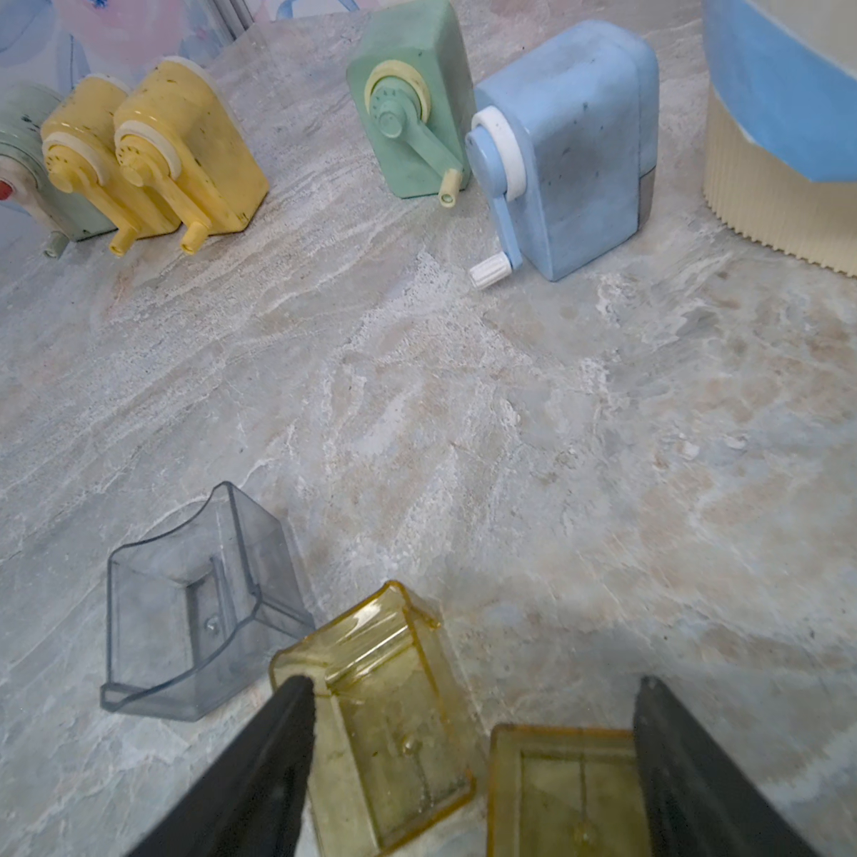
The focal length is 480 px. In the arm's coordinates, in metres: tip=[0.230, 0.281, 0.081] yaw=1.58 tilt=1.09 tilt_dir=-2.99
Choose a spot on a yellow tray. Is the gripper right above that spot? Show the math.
Yellow tray: at (381, 712)
Where the gripper would land: (539, 736)
Error right in the picture ≈ -0.054 m
Error up in the picture ≈ 0.006 m
Picture right, in the arm's axes = (cos(yaw), sin(yaw)) = (cos(1.58), sin(1.58)) = (-0.009, 1.000)
Picture up, in the arm's axes = (-sin(yaw), cos(yaw)) = (-1.000, -0.009)
Move = error right * picture right + error up * picture up = -0.054 * (-0.009, 1.000) + 0.006 * (-1.000, -0.009) = (-0.006, -0.054) m
Target = tip + move = (0.230, 0.281) + (-0.006, -0.054) = (0.224, 0.227) m
Length of the move = sqrt((-0.006)^2 + (-0.054)^2) = 0.054 m
Lined up (within 0.02 m)? 0.054 >= 0.02, so no
